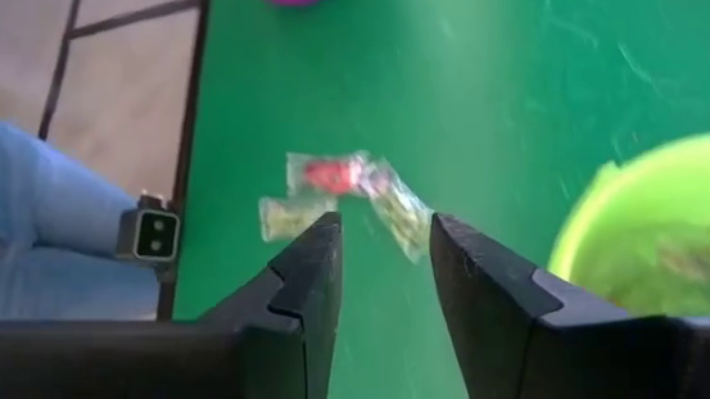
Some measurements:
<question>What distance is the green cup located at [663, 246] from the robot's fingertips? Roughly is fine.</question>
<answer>23 cm.</answer>
